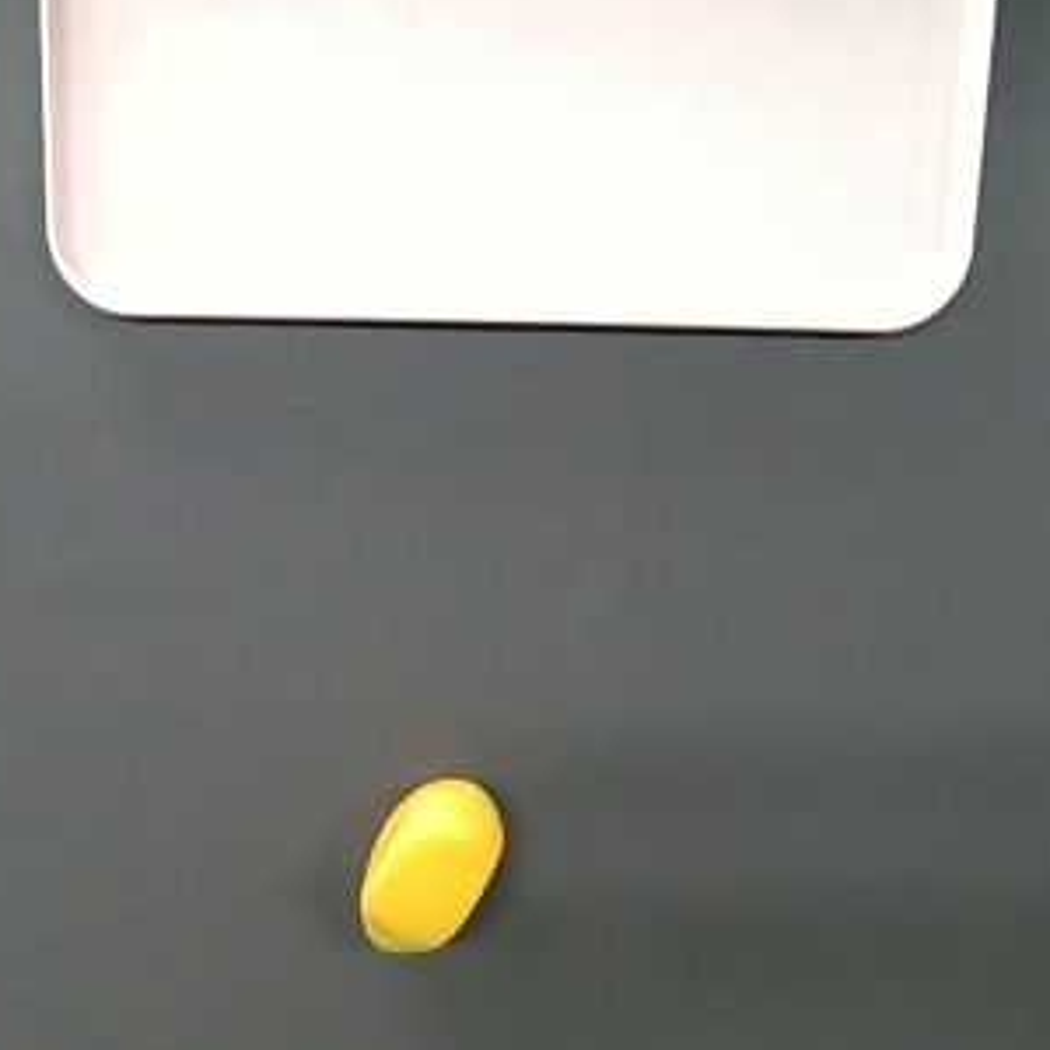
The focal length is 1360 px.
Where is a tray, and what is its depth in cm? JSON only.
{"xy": [523, 50], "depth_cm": 55.6}
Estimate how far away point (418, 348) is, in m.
0.577
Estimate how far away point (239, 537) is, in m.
0.593
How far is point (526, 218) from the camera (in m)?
0.570
